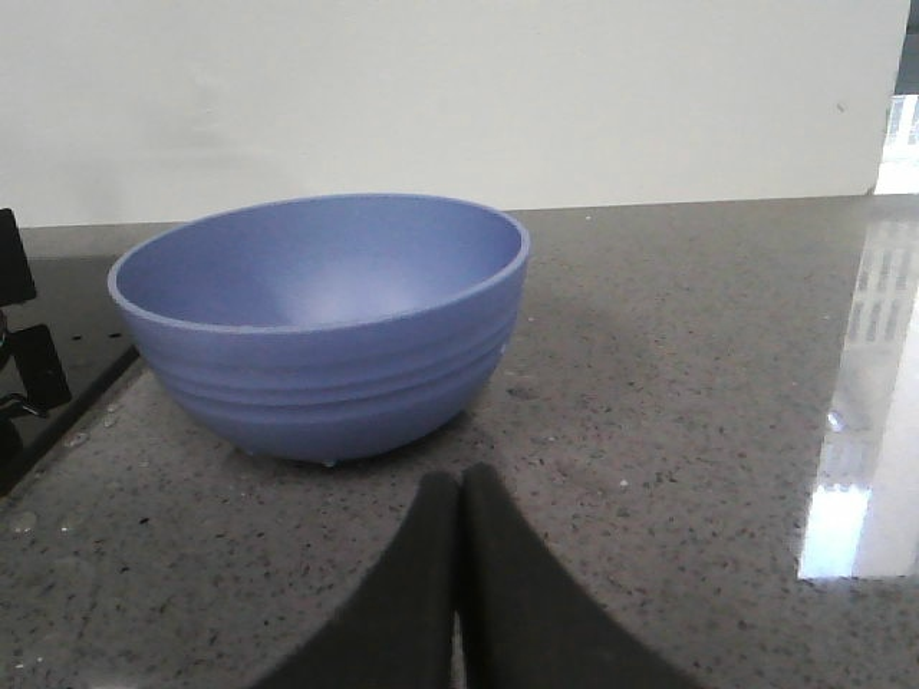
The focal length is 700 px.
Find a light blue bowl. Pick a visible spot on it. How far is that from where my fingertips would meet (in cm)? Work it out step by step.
Where the fingertips would meet: pixel (469, 520), depth ≈ 11.7 cm
Light blue bowl: pixel (320, 329), depth ≈ 19.1 cm
Forward = object depth - fingertip depth = 19.1 - 11.7 = 7.4 cm
Right of the fingertips ≈ -4.0 cm
Down from the fingertips ≈ -3.2 cm
Total distance = √(forward² + right² + down²) = √(7.4² + (-4.0)² + (-3.2)²) = 9.0 cm
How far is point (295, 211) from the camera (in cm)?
31.7
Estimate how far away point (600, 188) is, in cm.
57.2
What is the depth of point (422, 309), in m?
0.200
